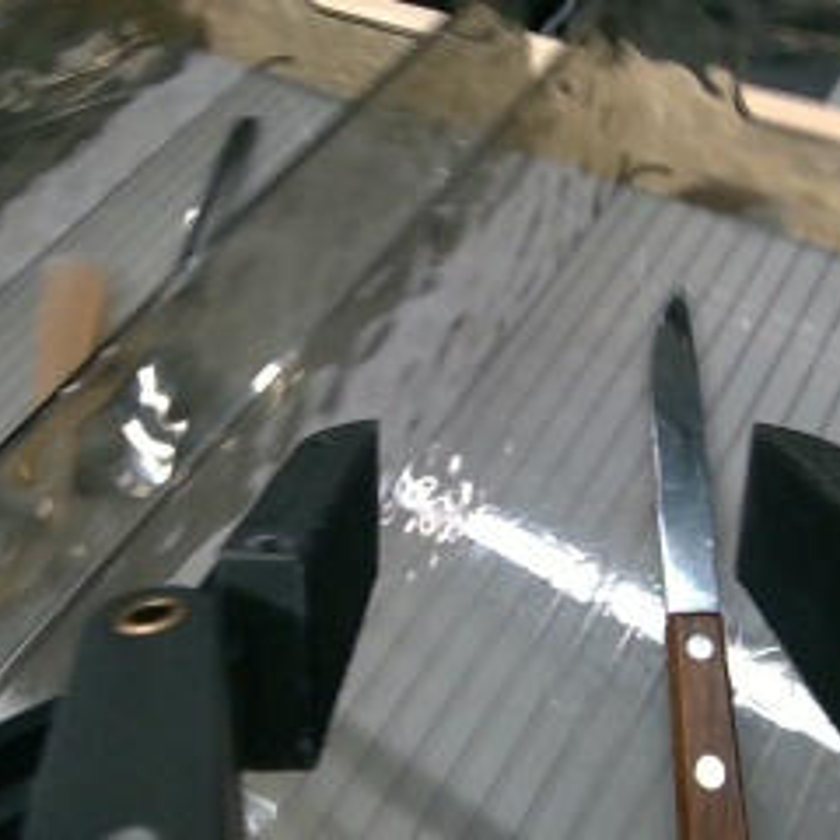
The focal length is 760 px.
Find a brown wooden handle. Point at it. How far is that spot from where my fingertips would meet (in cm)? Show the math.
Where the fingertips would meet: pixel (546, 464), depth ≈ 11.2 cm
Brown wooden handle: pixel (705, 743), depth ≈ 17.1 cm
Forward = object depth − fingertip depth = 17.1 − 11.2 = 5.9 cm
Right of the fingertips ≈ 4.0 cm
Down from the fingertips ≈ 6.6 cm
Distance = √(forward² + right² + down²) = √(5.9² + 4.0² + 6.6²) = 9.7 cm
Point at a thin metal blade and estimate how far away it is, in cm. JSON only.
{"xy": [684, 505], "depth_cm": 21.0}
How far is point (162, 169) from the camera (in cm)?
32.0
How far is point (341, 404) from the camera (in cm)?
18.7
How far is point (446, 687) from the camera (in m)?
0.195
